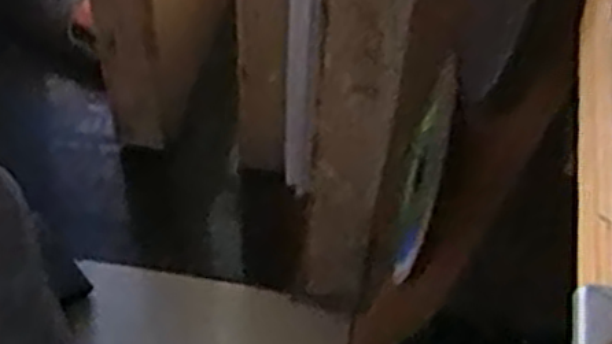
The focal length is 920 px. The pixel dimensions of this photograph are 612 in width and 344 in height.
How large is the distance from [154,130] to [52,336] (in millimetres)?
207

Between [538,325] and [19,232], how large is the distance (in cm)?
38.6

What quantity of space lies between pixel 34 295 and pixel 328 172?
236 mm

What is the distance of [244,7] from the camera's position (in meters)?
0.660

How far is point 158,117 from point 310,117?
0.734ft

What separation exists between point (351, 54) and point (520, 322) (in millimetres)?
174

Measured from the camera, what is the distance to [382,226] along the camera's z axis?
0.622 meters

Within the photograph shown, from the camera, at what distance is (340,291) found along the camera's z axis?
70.2cm

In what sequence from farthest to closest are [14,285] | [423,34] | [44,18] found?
[44,18] > [14,285] > [423,34]

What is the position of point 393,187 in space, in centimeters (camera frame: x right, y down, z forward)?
(5.3, 1.0, 58.6)

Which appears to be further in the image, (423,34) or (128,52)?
(128,52)

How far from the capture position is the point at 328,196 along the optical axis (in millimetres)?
624

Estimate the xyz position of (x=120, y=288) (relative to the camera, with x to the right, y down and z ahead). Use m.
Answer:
(-0.149, 0.093, 0.728)

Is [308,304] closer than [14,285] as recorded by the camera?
No

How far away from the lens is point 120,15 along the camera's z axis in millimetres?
679

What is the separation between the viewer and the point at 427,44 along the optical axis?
1.591ft

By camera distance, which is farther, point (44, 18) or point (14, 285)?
point (44, 18)

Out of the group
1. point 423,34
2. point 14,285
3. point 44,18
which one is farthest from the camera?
point 44,18

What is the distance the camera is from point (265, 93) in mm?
698

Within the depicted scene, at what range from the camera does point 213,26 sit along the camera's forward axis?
810 millimetres

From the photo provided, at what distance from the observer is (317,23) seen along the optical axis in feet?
1.672

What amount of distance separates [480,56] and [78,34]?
0.536 m

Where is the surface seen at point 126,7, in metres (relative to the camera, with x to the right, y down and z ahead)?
(-0.130, -0.119, 0.674)
